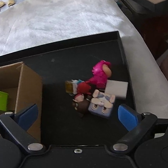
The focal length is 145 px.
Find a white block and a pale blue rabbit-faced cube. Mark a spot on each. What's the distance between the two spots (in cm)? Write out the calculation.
White block: pixel (117, 88), depth ~ 28.1 cm
Pale blue rabbit-faced cube: pixel (102, 104), depth ~ 25.4 cm
Gap across the image ~ 4.3 cm
Depth gap = 28.1 - 25.4 = 2.7 cm
Straight-line distance = sqrt(gap across the image**2 + depth gap**2) = sqrt(4.3**2 + 2.7**2) = 5.1 cm
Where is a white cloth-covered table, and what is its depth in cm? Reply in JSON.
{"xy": [43, 20], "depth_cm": 50.4}
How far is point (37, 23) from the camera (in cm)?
50.8
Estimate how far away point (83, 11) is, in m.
0.461
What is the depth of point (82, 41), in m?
0.367
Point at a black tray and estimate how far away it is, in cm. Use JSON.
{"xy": [55, 53], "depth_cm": 39.0}
